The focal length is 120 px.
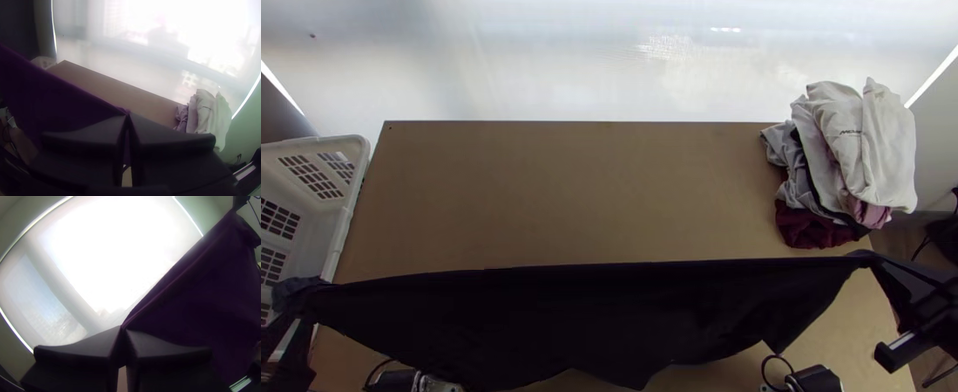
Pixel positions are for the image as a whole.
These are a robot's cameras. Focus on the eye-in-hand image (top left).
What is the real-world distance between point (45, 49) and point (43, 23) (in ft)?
1.21

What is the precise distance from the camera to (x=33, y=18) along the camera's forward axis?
1.05 m

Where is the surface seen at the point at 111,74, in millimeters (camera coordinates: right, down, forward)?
(-155, -192, 996)

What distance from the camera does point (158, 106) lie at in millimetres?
706

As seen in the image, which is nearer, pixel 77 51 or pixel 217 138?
pixel 217 138

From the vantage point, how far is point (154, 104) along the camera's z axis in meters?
0.72

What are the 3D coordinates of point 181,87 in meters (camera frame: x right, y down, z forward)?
(0.347, -0.064, 0.799)

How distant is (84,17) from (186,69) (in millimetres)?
859

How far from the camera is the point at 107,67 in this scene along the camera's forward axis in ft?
3.21

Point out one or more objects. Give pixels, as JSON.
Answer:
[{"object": "t-shirt", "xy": [48, 98]}]

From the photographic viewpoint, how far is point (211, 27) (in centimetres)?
49.1

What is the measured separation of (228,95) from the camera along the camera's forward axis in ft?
2.17

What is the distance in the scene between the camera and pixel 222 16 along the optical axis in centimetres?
42.2

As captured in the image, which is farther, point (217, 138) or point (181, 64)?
point (181, 64)

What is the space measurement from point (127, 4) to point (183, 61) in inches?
19.64

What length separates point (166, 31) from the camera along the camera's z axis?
624mm

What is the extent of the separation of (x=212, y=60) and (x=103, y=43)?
766 mm

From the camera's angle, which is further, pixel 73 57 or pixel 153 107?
pixel 73 57
